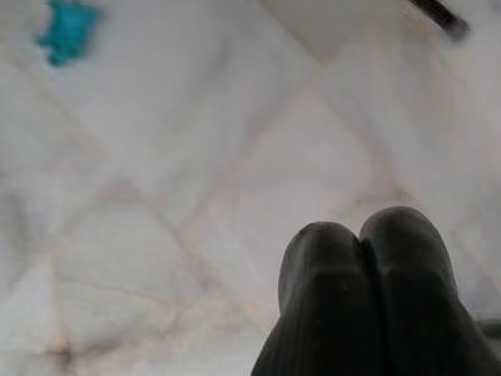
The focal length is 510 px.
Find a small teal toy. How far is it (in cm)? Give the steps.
Location: (74, 19)
Edge pixels: (52, 64), (77, 0)
Apparent span = √((77 − 52)² + (64 − 0)²) = 69 px
True span ≈ 11.2 cm
Depth = focal length × true span ÷ apparent span = 510 × 11.2 ÷ 69 = 82.8 cm
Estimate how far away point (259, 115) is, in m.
0.693
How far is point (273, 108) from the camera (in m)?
0.692
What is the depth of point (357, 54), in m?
0.683
